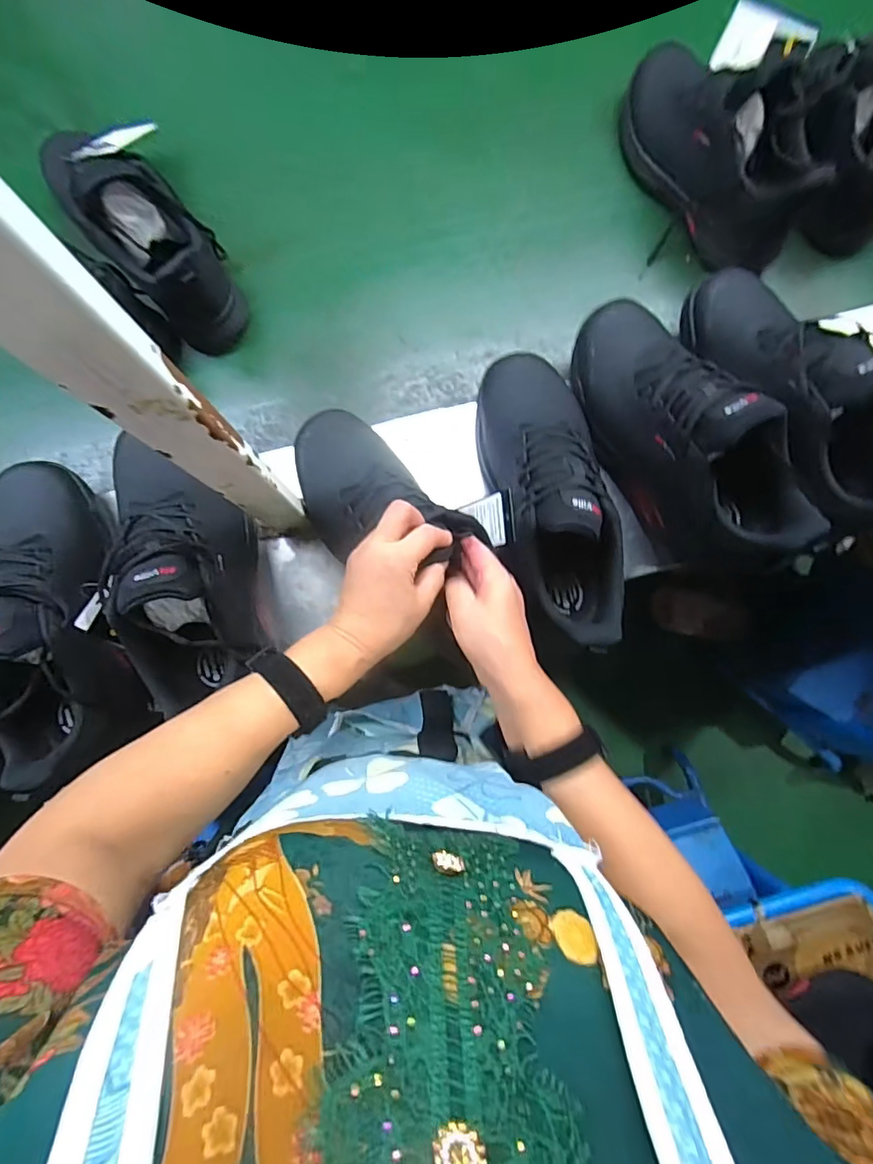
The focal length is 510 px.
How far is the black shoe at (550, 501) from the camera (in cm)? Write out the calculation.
Edges: (516, 352), (591, 650)
Physical span parallel to the image plane ~ 29.1 cm
Span in the image = sqrt((591 - 516)**2 + (650 - 352)**2) = 307 px
Depth = focal length * physical span / span in the image = 510 * 29.1 / 307 = 48.3 cm
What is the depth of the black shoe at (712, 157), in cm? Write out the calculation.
Edges: (757, 64), (757, 274)
Physical span parallel to the image plane ~ 23.5 cm
Span in the image = 274 - 64 = 210 px
Depth = focal length * physical span / span in the image = 510 * 23.5 / 210 = 57.1 cm
